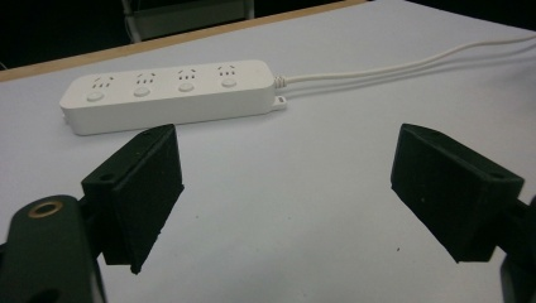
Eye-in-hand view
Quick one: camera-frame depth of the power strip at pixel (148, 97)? 25.5 centimeters.
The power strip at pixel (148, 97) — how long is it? 19.5 centimeters.
